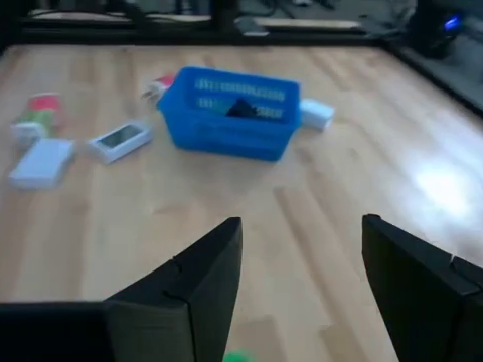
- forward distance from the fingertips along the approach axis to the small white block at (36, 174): 18.9 centimeters
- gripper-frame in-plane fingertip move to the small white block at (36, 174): 23.7 centimeters left, 4.8 centimeters down
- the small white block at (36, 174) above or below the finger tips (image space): above
